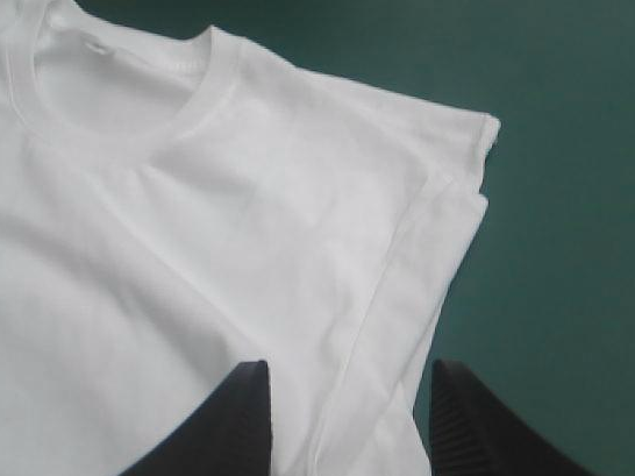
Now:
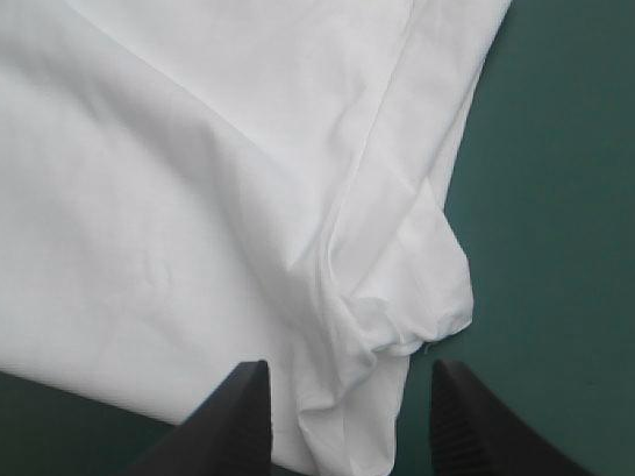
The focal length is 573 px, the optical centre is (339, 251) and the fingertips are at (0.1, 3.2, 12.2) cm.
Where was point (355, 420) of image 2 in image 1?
out of view
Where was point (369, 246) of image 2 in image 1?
[349, 447]
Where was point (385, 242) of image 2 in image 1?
[363, 440]
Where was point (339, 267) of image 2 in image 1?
[322, 473]
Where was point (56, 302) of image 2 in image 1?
out of view
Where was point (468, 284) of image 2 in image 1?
out of view
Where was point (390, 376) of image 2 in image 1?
out of view
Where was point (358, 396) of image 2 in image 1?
out of view
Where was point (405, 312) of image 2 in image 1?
out of view
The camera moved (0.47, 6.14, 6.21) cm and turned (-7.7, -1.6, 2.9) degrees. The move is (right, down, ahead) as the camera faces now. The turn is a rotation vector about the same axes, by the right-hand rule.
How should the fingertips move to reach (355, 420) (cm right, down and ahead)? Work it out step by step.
Same point in image 1: out of view, so can't triangulate
Estimated depth ≈ 22.8 cm
Right of the camera = (x − centre x) × depth / focal length = (355 − 339) × 22.8 / 573 = 0.6 cm
Down from the camera = (y − centre y) × depth / focal length = (420 − 251) × 22.8 / 573 = 6.7 cm
Offset = (right, down, depth) − fingertips = (0.6, 6.7, 22.8) − (0.1, 3.2, 12.2) = (0.5, 3.5, 10.6) cm
Is that point where the fingertips would close? no
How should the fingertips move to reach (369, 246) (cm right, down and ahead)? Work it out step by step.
Same point in image 1: (349, 447)
Lens distortion: small
Without the rotation = (349, 447) rotated by (7.7, 1.6, -2.9) degrees = (372, 363)
Disparity in y = 363 − 246 = 117 px
Pixels from centre = 363 − 251 = 112 px
Depth = (focal length × move down − pixels from centre × move ahead) / disparity = (573 × 6.14 − 112 × 6.21) / 117 = (3518.22 − 695.52) / 117 = 2822.7 / 117 = 24.1 cm
Right of the camera = (x − centre x) × depth / focal length = (369 − 339) × 24.1 / 573 = 1.3 cm
Down from the camera = (y − centre y) × depth / focal length = (246 − 251) × 24.1 / 573 = -0.2 cm
Offset = (right, down, depth) − fingertips = (1.3, -0.2, 24.1) − (0.1, 3.2, 12.2) = (1.2, -3.4, 11.9) cm
Is that point where the fingertips would close? no
